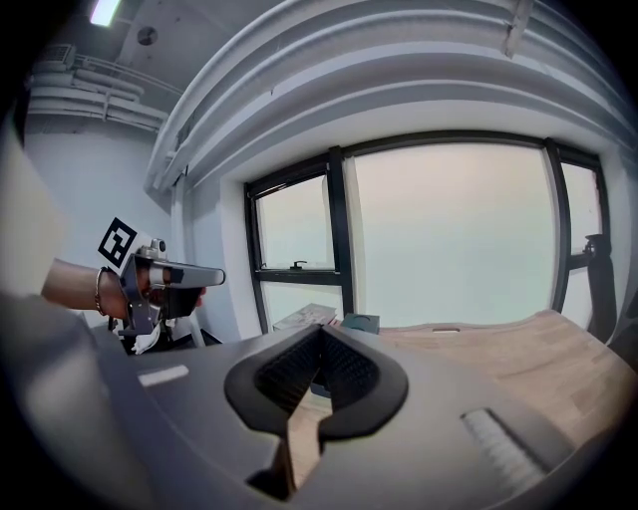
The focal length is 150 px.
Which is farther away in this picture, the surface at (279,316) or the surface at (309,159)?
the surface at (279,316)

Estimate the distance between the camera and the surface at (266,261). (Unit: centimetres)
136.7 centimeters

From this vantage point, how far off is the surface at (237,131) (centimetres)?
83.5 centimeters

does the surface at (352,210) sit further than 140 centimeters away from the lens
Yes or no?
no

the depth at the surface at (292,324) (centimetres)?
59.9 centimeters

